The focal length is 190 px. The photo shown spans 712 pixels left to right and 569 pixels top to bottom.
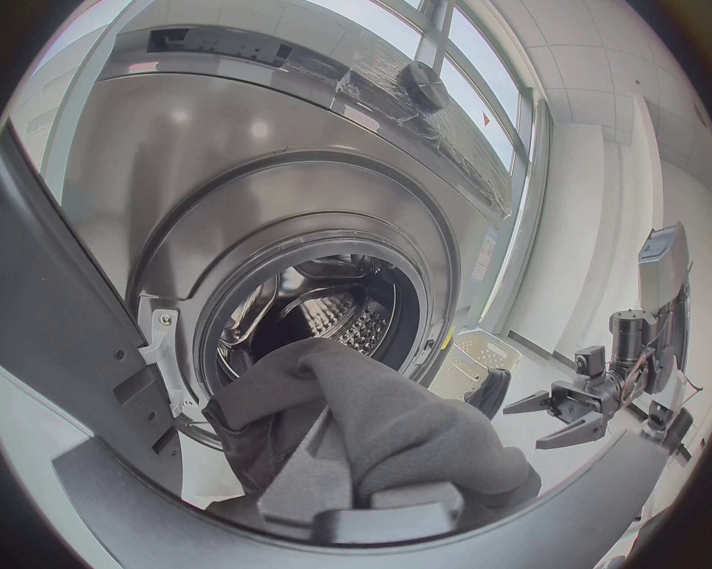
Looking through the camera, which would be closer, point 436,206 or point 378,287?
point 436,206

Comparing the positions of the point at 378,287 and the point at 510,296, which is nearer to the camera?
the point at 378,287

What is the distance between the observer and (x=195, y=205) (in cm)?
10.9

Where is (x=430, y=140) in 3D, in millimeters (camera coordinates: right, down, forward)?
(80, -153, 167)

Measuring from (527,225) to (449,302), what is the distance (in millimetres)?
2243

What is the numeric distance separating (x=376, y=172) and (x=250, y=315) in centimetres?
44.1

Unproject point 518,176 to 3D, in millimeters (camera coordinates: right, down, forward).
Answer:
(1755, -1161, 1501)

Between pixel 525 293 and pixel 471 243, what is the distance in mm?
2255

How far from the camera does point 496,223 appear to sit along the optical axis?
0.305 m

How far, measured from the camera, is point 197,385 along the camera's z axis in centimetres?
15.5

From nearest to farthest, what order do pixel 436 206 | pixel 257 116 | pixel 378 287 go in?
pixel 257 116 → pixel 436 206 → pixel 378 287

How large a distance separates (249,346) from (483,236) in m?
0.595

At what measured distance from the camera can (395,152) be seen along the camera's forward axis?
0.161 m

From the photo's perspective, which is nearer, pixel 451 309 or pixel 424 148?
pixel 424 148

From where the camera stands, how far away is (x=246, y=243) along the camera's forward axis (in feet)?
0.461

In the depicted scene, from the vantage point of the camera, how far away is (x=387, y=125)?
14.4 centimetres

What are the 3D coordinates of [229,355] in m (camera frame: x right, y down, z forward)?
(-0.326, 0.185, 0.430)

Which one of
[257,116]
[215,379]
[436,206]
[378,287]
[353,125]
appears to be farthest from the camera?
[378,287]

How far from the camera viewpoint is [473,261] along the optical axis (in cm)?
30.3

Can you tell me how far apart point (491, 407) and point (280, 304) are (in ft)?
2.380

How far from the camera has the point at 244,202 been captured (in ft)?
0.418

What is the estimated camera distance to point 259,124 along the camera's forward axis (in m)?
0.104

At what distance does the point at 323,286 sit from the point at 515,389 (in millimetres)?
1431
